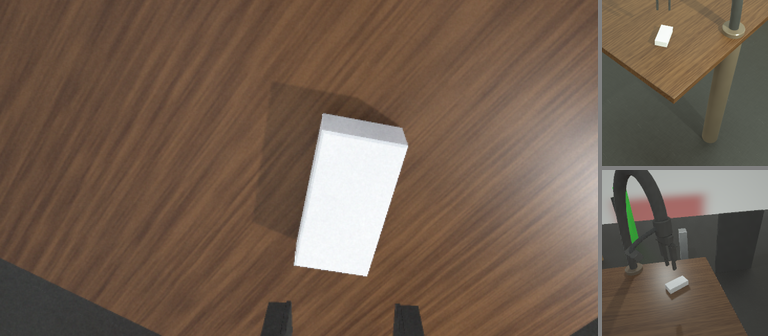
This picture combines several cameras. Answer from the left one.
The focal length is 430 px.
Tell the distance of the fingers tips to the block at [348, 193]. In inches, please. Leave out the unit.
4

